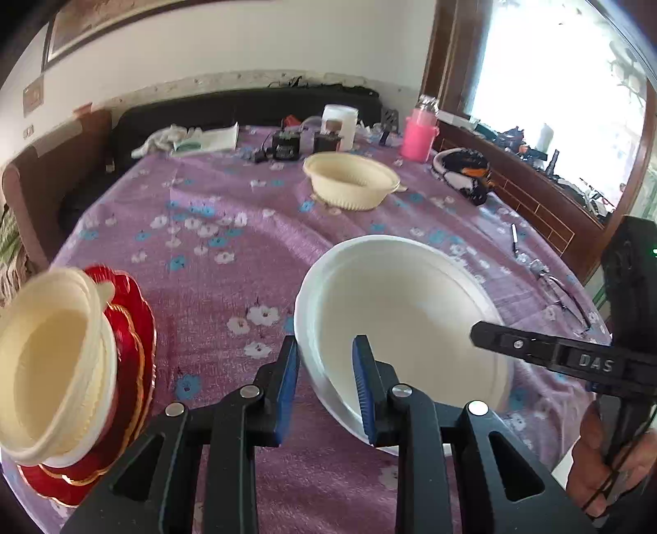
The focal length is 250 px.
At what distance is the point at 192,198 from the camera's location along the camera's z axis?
0.32 meters

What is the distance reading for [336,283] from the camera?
0.15 metres

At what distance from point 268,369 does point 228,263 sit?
18.3 cm

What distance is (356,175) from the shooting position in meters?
0.41

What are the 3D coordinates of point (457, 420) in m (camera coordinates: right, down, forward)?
(0.044, 0.048, 0.067)

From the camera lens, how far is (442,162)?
20.47 inches

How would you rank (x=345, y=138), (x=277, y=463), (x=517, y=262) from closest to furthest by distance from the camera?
1. (x=277, y=463)
2. (x=517, y=262)
3. (x=345, y=138)

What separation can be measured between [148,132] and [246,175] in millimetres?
1369

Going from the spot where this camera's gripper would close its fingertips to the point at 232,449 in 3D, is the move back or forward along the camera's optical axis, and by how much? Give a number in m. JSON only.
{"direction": "back", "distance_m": 0.079}

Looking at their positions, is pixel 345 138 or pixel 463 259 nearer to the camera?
pixel 463 259

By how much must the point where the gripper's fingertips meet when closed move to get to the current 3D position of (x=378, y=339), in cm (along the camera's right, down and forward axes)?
(3.4, 0.7, 3.1)

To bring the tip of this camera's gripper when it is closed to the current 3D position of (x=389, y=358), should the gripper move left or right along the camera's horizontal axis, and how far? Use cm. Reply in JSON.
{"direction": "right", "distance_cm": 4.1}

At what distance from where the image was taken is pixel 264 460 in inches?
4.88

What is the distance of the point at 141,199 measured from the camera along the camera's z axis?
1.045 feet

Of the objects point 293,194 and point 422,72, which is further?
point 422,72

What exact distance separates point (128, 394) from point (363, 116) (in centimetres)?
177.9

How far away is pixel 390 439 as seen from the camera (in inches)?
2.57

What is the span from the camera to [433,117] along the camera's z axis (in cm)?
51.4

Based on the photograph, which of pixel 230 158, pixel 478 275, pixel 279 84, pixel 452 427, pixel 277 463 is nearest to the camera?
pixel 452 427

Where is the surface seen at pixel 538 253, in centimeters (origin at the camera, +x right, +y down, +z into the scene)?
(41.5, -4.6, 36.7)

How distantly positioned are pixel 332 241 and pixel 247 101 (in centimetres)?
146.6

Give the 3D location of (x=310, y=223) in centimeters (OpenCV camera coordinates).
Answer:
(-2.1, -6.7, 31.4)

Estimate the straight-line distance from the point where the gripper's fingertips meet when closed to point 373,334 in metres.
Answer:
0.04

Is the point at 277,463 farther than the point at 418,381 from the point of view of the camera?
No

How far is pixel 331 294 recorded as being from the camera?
146 millimetres

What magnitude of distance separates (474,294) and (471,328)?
0.03m

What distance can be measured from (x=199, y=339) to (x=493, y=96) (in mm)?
1949
